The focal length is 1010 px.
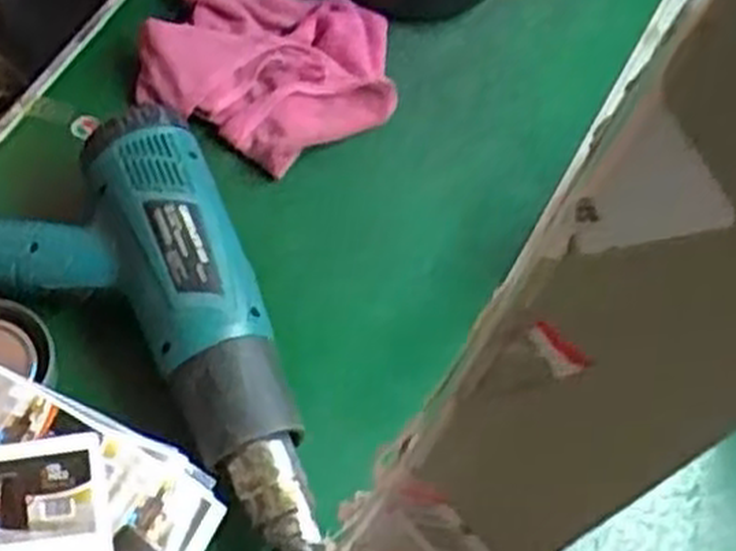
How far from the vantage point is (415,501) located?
183mm

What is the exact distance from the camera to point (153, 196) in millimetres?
556

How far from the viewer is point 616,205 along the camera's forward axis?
10.6cm

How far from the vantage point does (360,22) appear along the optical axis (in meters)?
0.73

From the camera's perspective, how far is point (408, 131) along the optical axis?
27.96 inches

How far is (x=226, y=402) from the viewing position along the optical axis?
55.6 cm

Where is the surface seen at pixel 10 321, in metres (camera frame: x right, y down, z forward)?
(-0.206, 0.026, 0.561)

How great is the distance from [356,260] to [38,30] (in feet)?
1.80

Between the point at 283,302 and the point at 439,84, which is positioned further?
the point at 439,84

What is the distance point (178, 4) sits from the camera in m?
0.72

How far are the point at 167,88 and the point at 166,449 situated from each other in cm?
26.4

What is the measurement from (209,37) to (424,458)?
0.57m

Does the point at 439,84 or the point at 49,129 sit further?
the point at 439,84

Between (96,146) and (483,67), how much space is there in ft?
0.95

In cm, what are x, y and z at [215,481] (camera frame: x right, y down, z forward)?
(-7.9, 10.8, 51.7)

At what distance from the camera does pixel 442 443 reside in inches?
6.47

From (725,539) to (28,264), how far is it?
430 mm

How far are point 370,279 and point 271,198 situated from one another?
0.09m

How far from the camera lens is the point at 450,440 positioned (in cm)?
16.2

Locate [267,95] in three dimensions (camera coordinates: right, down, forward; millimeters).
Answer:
(-67, -116, 671)
